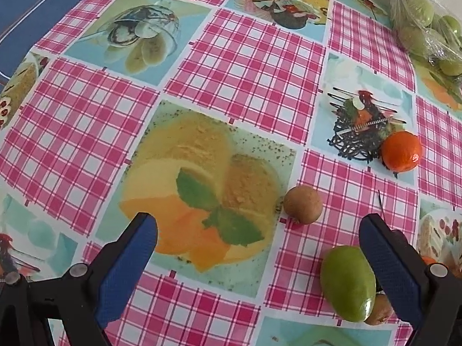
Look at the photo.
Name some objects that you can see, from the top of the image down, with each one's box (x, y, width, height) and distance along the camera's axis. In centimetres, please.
- green mango: [398, 26, 48, 31], 28.1 cm
- orange tangerine: [381, 131, 41, 42], 19.4 cm
- brown round fruit: [283, 186, 40, 38], 16.3 cm
- green mango: [320, 246, 56, 76], 13.8 cm
- brown round fruit: [365, 294, 28, 32], 14.1 cm

